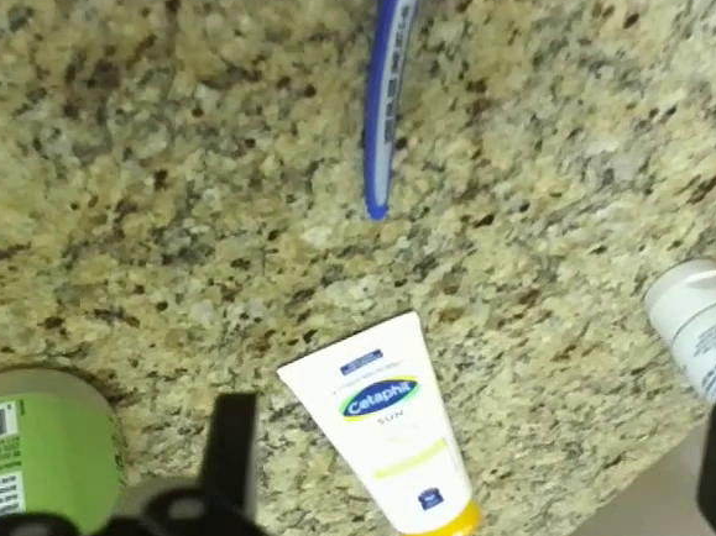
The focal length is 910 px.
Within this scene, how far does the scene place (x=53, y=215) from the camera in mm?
271

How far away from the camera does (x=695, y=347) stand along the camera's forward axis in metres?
0.375

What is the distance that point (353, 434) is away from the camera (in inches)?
15.09

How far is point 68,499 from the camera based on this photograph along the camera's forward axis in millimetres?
277

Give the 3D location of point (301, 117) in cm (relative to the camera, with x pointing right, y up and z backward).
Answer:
(-1.7, 4.5, -27.4)

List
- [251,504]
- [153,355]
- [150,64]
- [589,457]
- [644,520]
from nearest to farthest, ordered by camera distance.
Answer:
[251,504] → [150,64] → [153,355] → [589,457] → [644,520]

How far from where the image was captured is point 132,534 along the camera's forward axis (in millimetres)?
115

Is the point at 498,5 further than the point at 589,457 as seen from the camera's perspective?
No

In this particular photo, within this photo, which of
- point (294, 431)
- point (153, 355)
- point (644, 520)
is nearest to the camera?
point (153, 355)

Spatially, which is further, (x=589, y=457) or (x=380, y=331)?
(x=589, y=457)

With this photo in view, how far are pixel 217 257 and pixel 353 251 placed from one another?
0.163 ft

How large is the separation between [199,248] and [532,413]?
0.717 feet

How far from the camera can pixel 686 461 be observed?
1.591 metres

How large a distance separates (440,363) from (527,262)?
0.063 metres

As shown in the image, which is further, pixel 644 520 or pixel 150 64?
pixel 644 520

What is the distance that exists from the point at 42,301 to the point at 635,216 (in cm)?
22.5

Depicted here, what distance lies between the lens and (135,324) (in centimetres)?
31.6

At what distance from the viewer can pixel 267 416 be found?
1.254 ft

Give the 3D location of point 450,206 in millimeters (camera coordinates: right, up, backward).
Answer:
(32, 21, -323)

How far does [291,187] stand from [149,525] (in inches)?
7.53

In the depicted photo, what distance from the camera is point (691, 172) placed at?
35.4 centimetres

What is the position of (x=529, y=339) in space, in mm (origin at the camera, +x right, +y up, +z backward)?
(75, -32, -401)

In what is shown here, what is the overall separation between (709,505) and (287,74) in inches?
6.42
